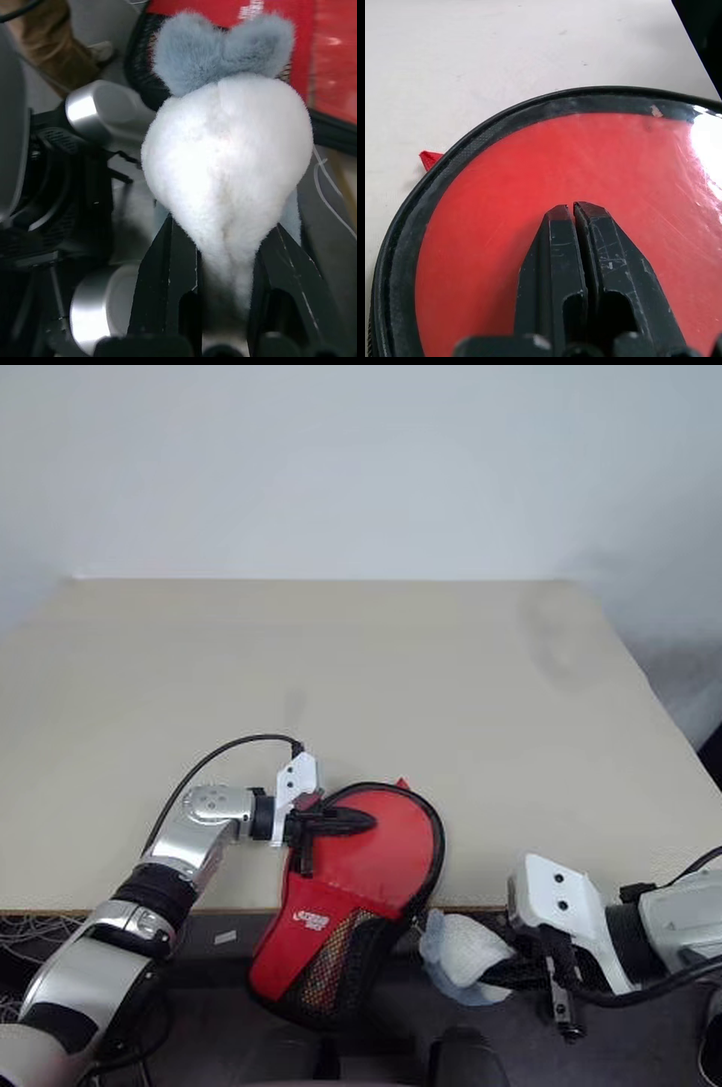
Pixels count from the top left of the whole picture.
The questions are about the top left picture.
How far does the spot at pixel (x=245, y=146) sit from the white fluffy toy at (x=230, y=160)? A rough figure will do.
5 mm
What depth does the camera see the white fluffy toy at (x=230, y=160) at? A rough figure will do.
63 mm
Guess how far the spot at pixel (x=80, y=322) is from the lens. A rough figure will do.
274 mm
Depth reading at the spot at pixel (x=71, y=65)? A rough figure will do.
929 mm
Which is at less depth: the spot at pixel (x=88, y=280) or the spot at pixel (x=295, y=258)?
the spot at pixel (x=295, y=258)
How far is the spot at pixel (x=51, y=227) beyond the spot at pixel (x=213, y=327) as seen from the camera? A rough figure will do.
203 mm
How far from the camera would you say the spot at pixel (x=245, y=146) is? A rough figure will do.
63 mm
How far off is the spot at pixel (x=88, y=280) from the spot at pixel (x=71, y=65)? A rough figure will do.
824 mm
